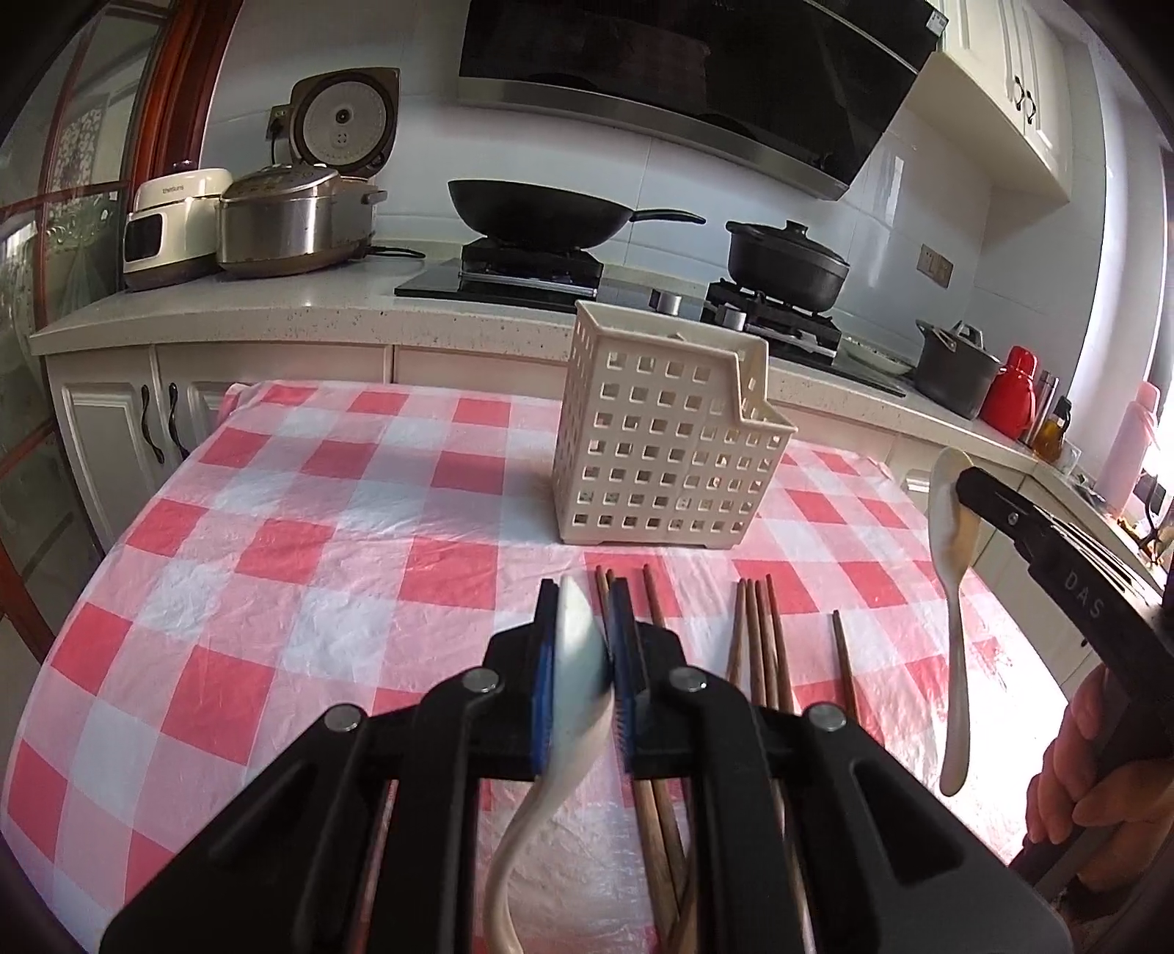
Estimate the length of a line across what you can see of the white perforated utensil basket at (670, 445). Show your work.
True size ≈ 16.4 cm
Edge pixels: (659, 543), (693, 322)
Size in the image = √((693 - 659)² + (543 - 322)²) = 224 px
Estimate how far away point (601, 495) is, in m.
0.29
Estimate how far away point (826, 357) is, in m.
0.71
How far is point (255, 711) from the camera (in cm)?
15.2
